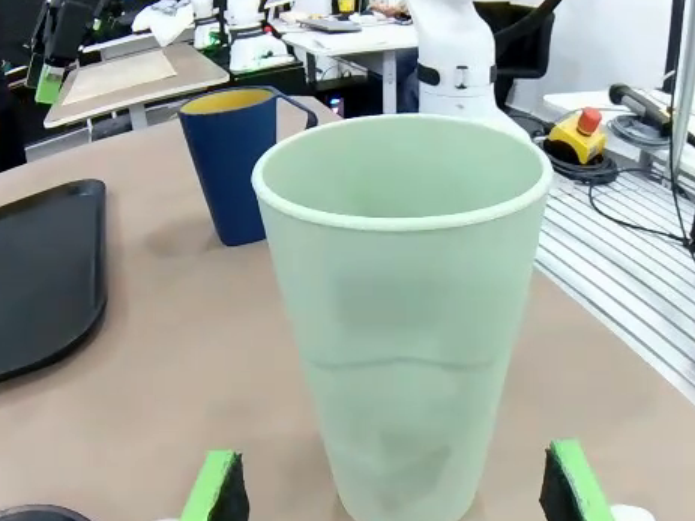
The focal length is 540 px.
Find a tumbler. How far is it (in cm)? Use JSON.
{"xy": [404, 316], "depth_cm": 13.8}
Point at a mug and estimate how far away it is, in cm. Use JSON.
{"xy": [239, 156], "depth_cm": 38.6}
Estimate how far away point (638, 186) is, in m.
0.85
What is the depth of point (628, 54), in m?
2.49
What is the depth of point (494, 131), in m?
0.17
